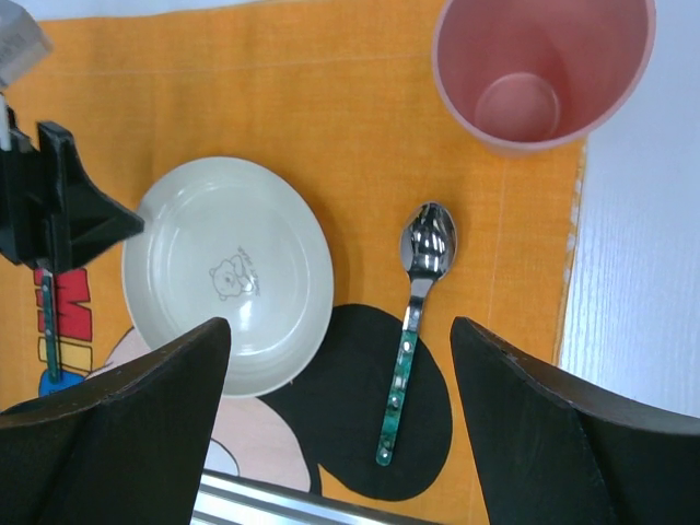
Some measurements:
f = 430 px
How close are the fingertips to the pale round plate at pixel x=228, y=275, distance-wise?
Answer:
Approximately 247 millimetres.
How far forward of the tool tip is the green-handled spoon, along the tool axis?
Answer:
Approx. 98 millimetres.
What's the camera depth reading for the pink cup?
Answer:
Roughly 279 millimetres.
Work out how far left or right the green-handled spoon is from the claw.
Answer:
53 millimetres to the right, more or less.
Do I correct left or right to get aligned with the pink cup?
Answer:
From what I can see, right.
